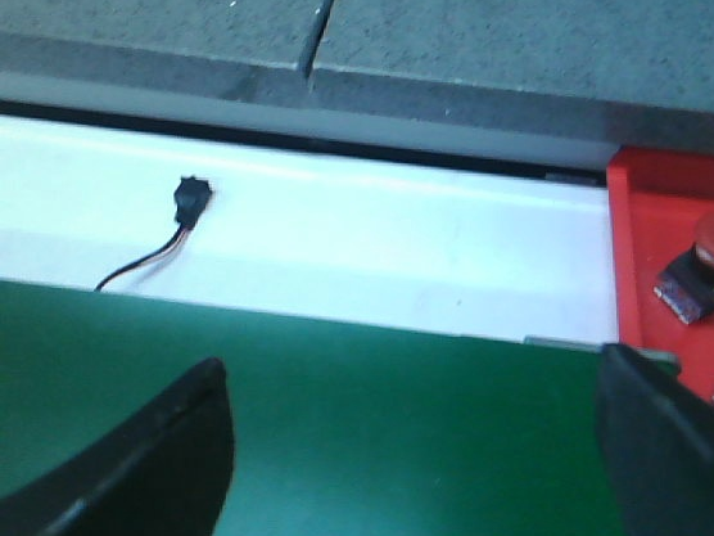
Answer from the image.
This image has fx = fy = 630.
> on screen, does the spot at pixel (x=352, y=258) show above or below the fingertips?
above
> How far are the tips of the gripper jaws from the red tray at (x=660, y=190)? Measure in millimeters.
approximately 397 mm
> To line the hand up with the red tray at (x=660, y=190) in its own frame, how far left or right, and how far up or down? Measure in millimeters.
right: 179 mm / down: 67 mm
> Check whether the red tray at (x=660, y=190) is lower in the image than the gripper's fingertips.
no
